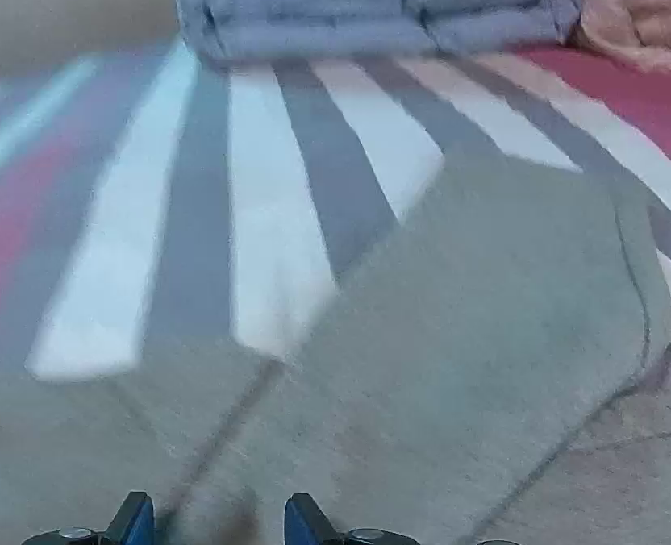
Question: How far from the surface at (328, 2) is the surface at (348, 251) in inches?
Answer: 19.6

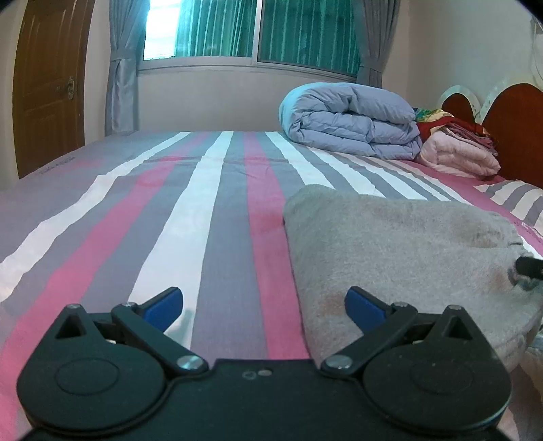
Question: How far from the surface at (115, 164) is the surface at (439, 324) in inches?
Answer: 25.0

